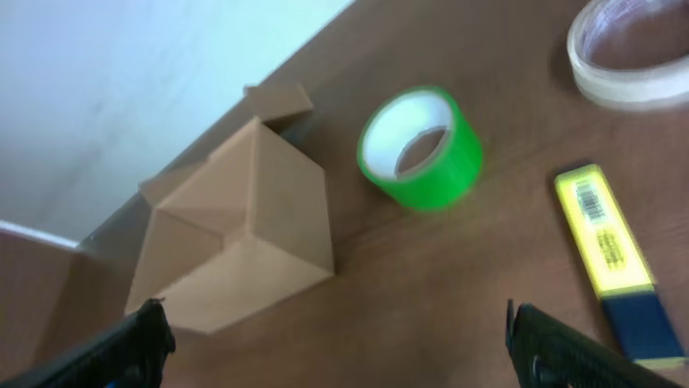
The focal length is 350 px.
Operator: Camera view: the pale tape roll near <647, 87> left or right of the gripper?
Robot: right
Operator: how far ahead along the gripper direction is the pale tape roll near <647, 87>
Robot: 147 millimetres
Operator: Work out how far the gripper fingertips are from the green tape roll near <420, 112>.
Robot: 244 millimetres
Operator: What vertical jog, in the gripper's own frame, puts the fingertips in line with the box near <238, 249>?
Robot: down by 85 millimetres
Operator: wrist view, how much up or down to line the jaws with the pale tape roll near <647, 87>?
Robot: up by 42 millimetres
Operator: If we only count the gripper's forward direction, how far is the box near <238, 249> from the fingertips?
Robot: 161 millimetres
